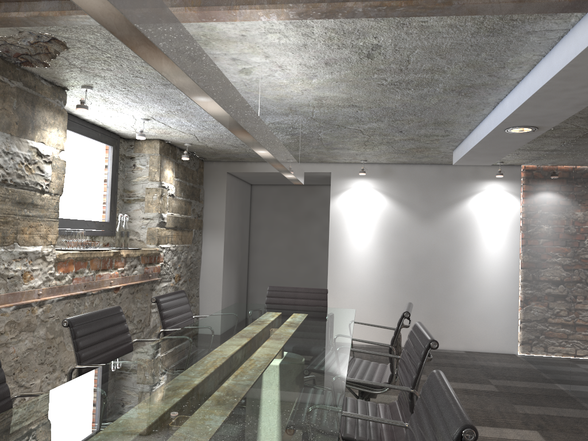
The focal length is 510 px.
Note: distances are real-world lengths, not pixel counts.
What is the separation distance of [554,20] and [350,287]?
168 inches

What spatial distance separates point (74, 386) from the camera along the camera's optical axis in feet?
5.39

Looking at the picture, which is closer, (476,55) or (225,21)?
(225,21)

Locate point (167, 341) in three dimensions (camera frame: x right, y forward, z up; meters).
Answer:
(-0.59, 2.39, -0.57)

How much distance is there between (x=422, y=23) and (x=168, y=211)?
3626 mm

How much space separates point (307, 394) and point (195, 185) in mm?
4645

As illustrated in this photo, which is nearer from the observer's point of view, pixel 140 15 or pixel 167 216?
pixel 140 15

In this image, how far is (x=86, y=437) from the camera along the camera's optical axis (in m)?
1.23

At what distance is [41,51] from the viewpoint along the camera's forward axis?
274cm

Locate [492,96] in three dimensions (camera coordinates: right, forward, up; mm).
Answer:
(1245, 3195, 780)

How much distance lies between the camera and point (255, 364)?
201 centimetres

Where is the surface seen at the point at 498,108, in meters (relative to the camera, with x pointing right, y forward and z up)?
(1.36, 3.39, 0.75)

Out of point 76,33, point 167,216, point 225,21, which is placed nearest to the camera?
point 225,21

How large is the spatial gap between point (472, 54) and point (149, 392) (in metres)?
2.12

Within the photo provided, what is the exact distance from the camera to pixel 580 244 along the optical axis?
417cm

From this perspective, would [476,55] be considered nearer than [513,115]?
Yes

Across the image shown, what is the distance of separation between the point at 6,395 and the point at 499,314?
531 centimetres

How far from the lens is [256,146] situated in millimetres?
2330

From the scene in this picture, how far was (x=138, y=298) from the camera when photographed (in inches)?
181

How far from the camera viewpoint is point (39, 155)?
10.3 ft

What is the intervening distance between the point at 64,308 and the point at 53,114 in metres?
1.28

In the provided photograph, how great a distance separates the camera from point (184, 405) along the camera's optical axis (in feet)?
4.91

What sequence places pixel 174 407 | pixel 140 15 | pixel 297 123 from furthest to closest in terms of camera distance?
1. pixel 297 123
2. pixel 174 407
3. pixel 140 15
